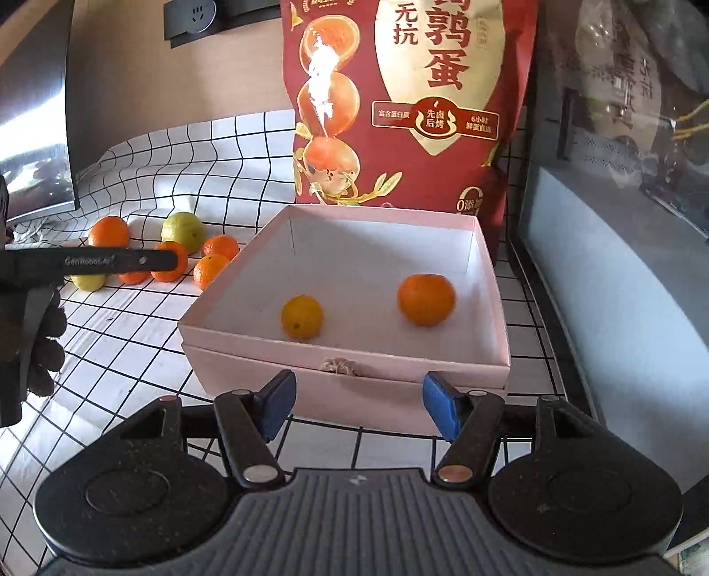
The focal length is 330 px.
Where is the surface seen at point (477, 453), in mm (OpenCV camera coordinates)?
(26, 33, 63)

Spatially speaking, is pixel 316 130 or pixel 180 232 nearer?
pixel 316 130

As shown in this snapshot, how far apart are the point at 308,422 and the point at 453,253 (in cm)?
21.6

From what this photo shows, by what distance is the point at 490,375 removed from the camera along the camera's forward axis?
0.504 feet

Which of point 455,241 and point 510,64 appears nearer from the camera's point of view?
point 510,64

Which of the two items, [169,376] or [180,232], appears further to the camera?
[180,232]

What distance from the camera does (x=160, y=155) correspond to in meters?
0.455

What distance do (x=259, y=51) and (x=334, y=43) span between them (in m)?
0.166

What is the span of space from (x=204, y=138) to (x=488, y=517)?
21.54 inches

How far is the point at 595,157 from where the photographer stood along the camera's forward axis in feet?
0.829

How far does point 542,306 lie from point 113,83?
0.733 m

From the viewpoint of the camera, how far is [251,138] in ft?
1.374

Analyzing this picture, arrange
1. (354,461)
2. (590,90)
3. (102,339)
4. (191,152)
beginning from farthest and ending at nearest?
(191,152), (102,339), (590,90), (354,461)

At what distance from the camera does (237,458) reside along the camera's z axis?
2.39 inches

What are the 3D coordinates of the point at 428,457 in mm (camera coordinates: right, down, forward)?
(43, 96, 185)

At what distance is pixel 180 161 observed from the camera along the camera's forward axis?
459 mm

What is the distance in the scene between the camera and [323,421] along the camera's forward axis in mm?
209

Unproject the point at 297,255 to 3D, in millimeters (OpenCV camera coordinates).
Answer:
(-65, -48, 349)

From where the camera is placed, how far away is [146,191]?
43.5 centimetres

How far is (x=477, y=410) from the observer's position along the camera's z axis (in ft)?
0.274

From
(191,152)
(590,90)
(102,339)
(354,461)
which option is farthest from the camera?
(191,152)

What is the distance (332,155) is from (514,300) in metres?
0.238
